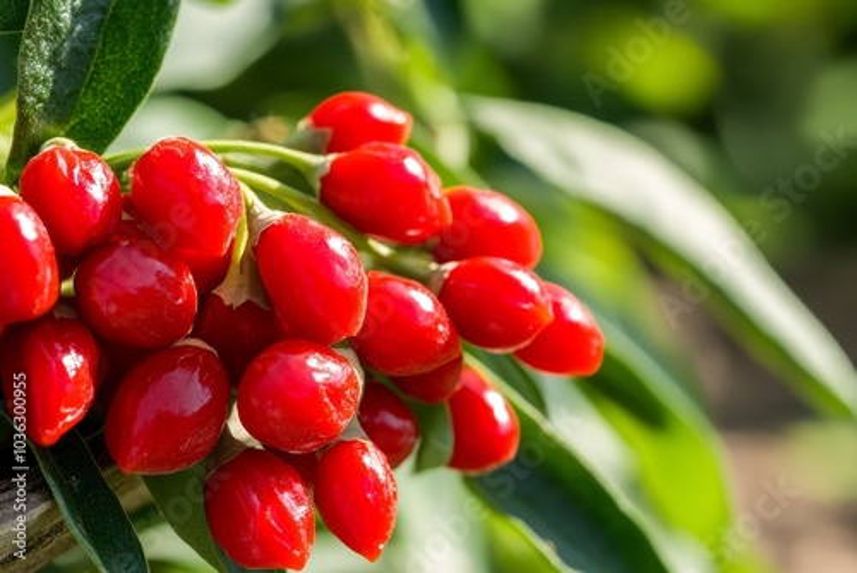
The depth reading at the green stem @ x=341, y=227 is 23.4 centimeters.
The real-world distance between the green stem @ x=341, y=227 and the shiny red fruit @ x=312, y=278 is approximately 2.1 centimeters.
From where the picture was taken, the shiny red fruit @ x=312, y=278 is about 21.4 centimeters away.
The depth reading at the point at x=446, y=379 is 23.7 centimeters.
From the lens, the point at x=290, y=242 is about 21.7 centimeters away.
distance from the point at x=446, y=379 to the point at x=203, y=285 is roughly 2.9 centimeters
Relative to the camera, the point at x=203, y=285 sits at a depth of 22.3 centimeters.
